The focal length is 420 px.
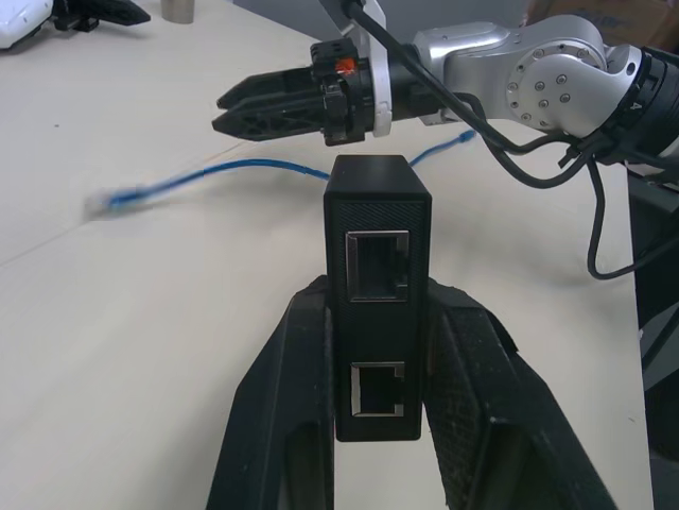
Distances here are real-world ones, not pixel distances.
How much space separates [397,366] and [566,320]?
280mm

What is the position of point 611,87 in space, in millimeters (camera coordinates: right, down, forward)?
(159, -100, 242)

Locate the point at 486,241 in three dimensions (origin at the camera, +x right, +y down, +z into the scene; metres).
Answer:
(0.126, -0.013, 0.362)

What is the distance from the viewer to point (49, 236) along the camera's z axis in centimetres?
25.8

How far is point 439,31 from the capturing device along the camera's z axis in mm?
270

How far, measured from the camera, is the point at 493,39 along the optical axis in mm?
258

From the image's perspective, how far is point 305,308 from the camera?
0.261 ft

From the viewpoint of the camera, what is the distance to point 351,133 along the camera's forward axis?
10.57 inches

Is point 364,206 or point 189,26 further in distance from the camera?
point 189,26

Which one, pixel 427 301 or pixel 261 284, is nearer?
pixel 427 301

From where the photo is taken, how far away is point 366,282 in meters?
0.078

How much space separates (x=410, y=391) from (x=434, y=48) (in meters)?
0.244

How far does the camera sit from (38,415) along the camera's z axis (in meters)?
0.184

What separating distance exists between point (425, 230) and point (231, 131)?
0.767 feet

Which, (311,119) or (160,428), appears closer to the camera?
(160,428)

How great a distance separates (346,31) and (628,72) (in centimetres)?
16.8

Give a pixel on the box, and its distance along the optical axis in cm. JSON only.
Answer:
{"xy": [377, 266], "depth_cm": 7.8}

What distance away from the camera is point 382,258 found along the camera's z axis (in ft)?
0.254
